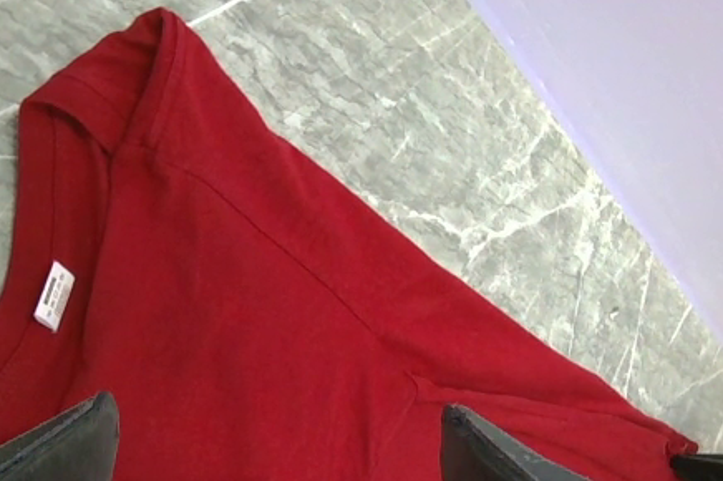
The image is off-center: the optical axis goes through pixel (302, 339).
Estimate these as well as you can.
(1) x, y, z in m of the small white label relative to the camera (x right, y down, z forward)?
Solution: [-0.106, -0.025, 0.284]
